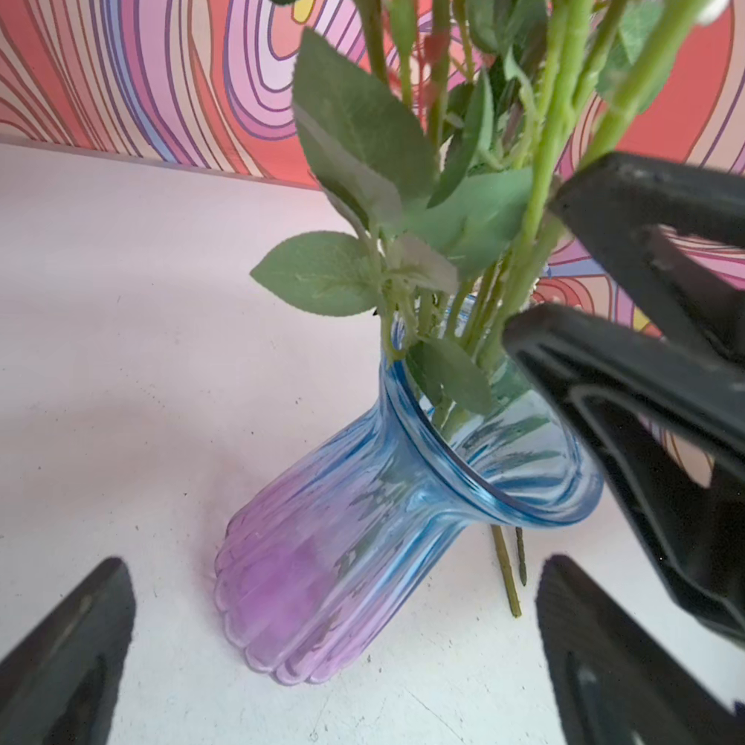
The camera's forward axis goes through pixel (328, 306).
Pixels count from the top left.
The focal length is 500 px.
**Question:** Using the camera's axis convention (x right, y down, z forward), give the vector in inches that goes from the gripper's fingertips to the vase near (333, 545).
**Answer:** (0.0, 2.1, 5.2)

**Question:** Report x, y, z in inches for the green leaf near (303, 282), relative to the camera, with axes x right, y down, z forward.
**Answer:** (-0.4, -0.2, 5.9)

